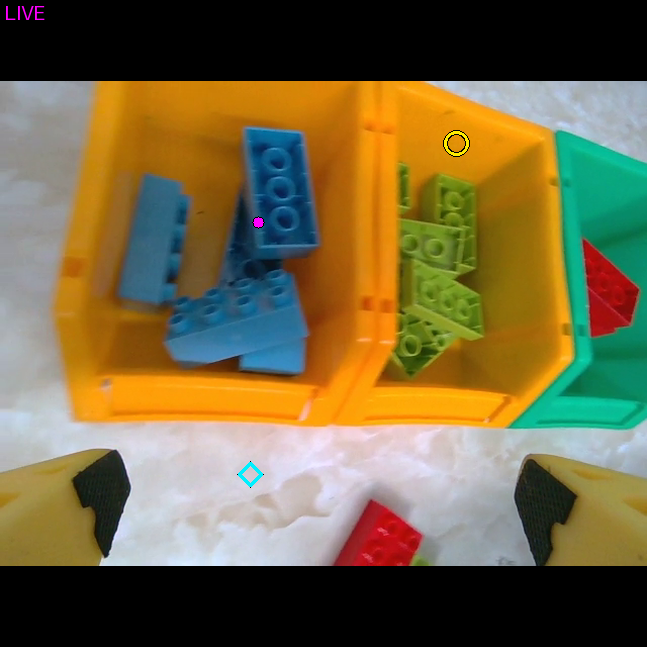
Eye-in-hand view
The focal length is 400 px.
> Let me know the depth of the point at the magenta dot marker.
192 mm.
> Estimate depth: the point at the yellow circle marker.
239 mm.
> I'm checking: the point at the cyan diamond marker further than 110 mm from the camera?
Yep.
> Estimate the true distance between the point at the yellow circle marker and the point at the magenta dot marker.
136 mm.
